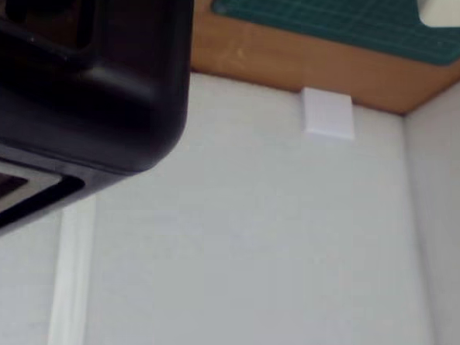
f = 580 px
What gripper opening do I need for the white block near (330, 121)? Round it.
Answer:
Just about 7 cm.
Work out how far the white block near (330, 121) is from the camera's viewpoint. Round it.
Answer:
About 79 cm from the camera.
